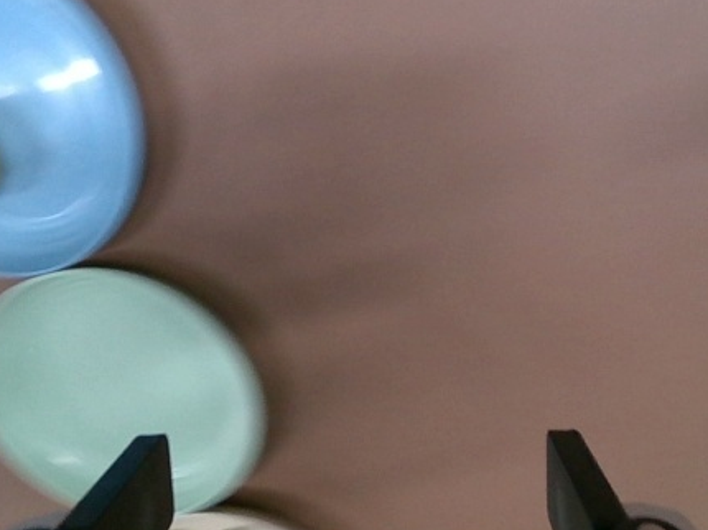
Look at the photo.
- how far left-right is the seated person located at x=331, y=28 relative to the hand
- not found
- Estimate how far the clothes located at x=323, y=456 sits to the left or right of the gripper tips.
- not found
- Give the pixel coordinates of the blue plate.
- x=22, y=92
